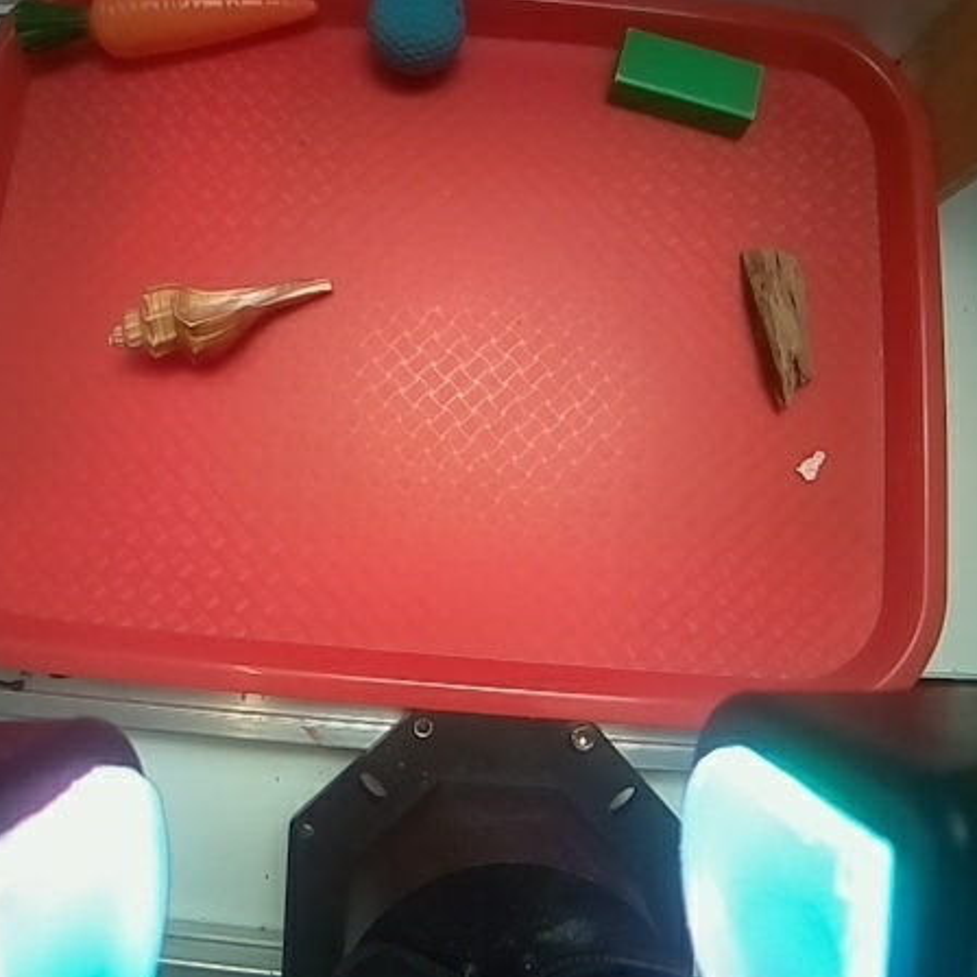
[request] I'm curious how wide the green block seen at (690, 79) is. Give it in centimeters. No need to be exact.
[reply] 3
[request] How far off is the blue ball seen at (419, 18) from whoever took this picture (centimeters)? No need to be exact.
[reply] 28
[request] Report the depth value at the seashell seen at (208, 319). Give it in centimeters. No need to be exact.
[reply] 28
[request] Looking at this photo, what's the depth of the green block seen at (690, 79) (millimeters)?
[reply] 291
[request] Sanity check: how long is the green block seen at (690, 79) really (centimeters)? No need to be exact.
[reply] 6
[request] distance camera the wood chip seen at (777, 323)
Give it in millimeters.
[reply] 276
